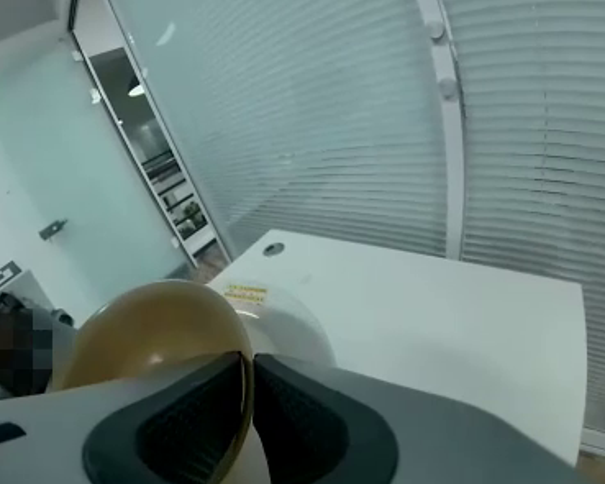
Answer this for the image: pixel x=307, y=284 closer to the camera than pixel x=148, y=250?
yes
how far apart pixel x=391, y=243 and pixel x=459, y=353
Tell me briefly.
~38.0 centimetres
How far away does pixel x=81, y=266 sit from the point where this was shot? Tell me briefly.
Maybe 135.3 centimetres.
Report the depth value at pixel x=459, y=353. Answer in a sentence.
Its depth is about 34.9 centimetres.
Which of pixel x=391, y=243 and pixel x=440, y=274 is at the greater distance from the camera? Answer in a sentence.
Pixel x=391, y=243 is the farther one.
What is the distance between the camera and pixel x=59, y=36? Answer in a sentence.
It's about 88.1 centimetres away.
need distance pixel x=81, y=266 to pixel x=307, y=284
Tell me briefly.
179.6 centimetres or so.
